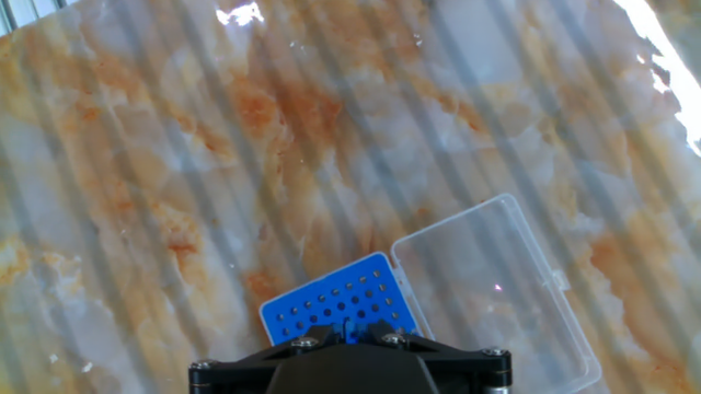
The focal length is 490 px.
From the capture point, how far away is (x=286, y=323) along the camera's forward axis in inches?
11.55

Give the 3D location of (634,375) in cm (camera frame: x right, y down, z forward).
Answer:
(17.5, 10.8, 31.1)

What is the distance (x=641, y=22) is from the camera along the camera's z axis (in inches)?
13.39

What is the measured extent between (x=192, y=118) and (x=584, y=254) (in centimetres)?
28.0

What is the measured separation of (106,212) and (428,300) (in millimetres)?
228

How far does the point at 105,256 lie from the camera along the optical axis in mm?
340

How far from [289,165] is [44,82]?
19.1 cm

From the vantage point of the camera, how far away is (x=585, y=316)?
317mm

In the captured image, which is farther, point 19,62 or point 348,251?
point 19,62

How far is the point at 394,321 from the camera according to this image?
0.951 feet

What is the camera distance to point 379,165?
337mm

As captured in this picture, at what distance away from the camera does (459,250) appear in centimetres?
32.6

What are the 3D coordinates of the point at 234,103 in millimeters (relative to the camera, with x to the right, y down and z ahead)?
(-84, -71, 349)

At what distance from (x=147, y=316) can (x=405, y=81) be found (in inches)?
9.35

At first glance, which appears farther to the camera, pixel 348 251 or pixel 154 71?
pixel 154 71

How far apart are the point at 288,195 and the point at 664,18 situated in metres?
0.29

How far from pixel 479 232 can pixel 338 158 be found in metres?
0.11

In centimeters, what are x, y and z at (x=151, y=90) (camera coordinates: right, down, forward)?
(-14.5, -8.1, 35.3)

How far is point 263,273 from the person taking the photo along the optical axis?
332 mm

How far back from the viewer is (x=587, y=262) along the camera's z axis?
0.32m
